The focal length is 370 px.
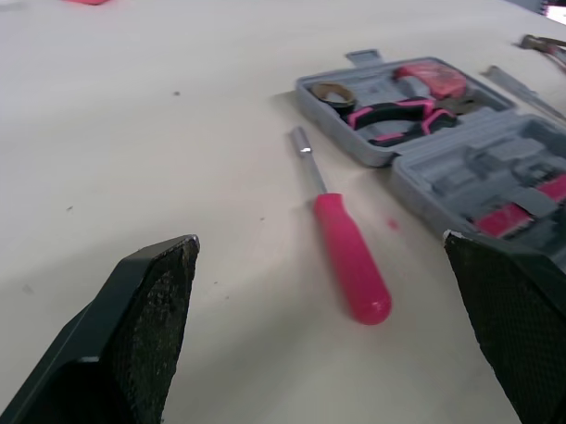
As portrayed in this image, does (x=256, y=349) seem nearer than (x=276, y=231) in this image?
Yes

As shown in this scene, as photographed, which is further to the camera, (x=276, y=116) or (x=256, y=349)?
(x=276, y=116)

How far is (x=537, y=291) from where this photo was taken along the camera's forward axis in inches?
2.58

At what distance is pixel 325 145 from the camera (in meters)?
0.280

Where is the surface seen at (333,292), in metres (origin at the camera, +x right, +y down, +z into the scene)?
(0.027, 0.043, 0.193)

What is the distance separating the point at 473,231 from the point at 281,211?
0.376 ft

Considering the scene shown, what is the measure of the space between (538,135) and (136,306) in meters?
0.372

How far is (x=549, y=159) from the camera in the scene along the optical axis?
29.1cm

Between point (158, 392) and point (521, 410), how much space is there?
7.2cm

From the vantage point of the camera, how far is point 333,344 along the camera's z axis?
0.571 feet

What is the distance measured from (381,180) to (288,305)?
4.87 inches

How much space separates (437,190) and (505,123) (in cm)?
13.1

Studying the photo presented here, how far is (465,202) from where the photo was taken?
0.246 meters

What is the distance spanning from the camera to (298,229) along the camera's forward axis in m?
0.220

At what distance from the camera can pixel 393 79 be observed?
363 mm

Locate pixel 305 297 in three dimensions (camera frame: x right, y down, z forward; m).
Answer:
(0.012, 0.045, 0.189)

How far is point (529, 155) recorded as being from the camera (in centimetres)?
29.1

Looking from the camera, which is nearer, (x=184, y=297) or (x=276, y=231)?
(x=184, y=297)

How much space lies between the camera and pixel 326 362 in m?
0.168

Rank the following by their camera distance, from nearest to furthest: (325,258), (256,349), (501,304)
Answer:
(501,304), (256,349), (325,258)

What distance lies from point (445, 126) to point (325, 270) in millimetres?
187

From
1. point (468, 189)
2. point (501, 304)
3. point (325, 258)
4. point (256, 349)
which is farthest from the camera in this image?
point (468, 189)

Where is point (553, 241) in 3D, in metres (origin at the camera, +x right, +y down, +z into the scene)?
(0.176, 0.019, 0.230)
